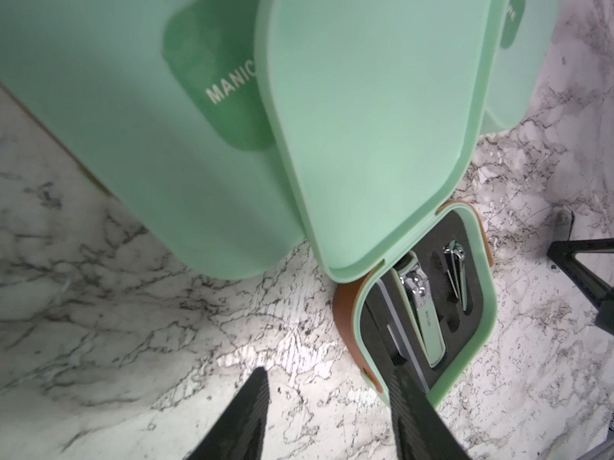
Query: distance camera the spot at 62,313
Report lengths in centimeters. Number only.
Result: 9.1
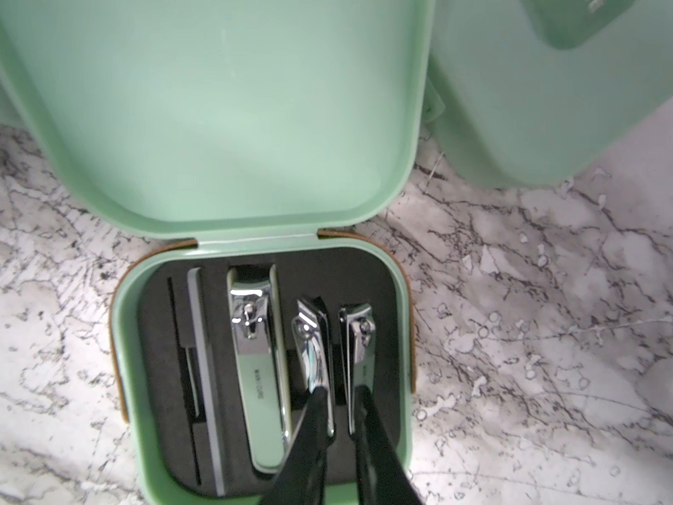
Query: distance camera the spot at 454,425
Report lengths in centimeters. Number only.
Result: 13.9
